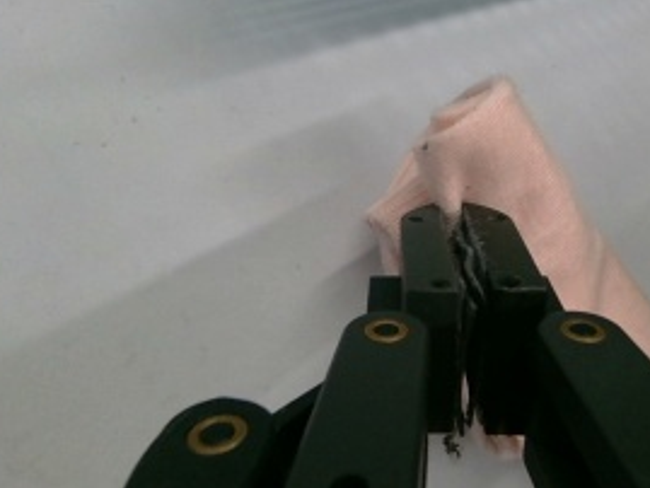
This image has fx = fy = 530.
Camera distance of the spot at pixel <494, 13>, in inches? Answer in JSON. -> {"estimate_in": 7.9}
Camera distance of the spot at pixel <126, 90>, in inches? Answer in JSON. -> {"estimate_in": 5.2}
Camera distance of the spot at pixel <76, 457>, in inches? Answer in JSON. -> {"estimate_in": 3.8}
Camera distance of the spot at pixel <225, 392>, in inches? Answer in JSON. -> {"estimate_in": 4.3}
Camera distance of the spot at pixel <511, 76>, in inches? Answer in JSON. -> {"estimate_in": 7.4}
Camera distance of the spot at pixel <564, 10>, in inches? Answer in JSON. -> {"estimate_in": 8.7}
